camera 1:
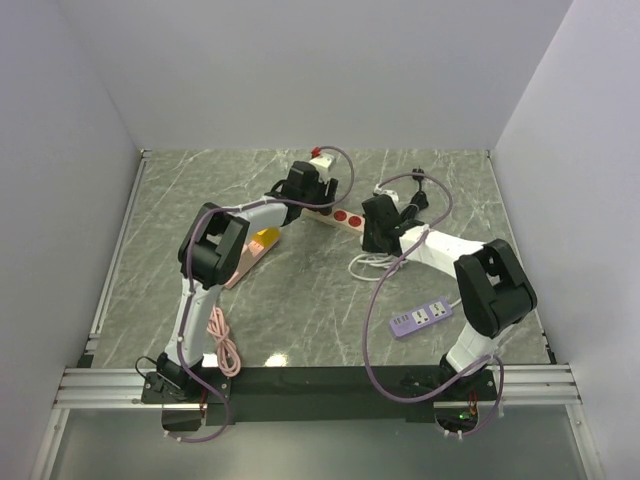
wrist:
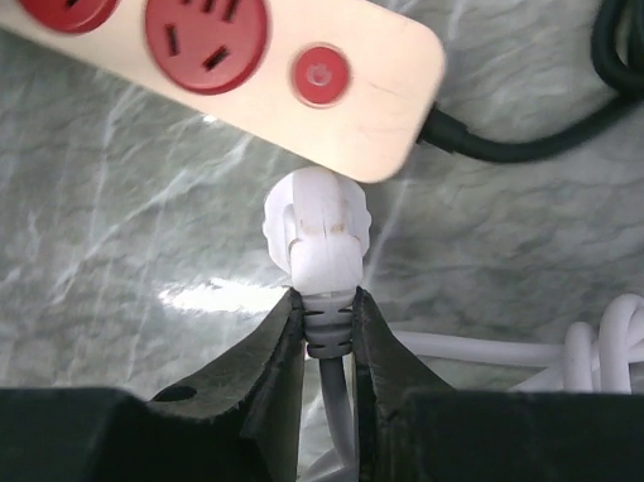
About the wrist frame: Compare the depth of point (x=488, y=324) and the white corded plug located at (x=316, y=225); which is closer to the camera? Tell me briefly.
That would be the white corded plug located at (x=316, y=225).
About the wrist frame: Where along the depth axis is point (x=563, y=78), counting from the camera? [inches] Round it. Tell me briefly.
About 6 inches from the camera.
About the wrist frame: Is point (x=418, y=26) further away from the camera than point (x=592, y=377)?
no
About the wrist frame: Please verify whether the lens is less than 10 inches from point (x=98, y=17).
yes
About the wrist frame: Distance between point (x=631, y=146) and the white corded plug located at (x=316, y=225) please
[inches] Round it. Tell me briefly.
It's about 4 inches.
